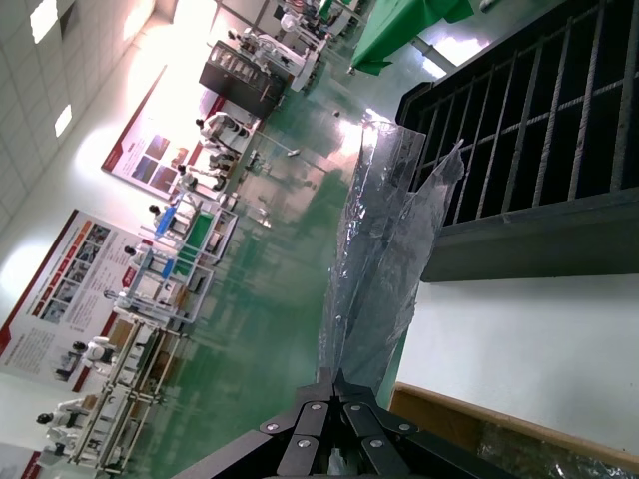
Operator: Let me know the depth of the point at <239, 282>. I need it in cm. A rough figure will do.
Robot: I'd estimate 505 cm.
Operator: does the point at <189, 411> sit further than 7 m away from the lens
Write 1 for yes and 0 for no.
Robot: 0
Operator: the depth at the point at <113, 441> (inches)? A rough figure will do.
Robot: It's about 219 in away.
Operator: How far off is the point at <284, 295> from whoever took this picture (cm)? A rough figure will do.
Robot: The camera is 356 cm from the point at <284, 295>.
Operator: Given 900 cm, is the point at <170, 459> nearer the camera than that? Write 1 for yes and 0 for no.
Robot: 1
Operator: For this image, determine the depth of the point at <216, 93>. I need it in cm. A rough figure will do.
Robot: Close to 765 cm.
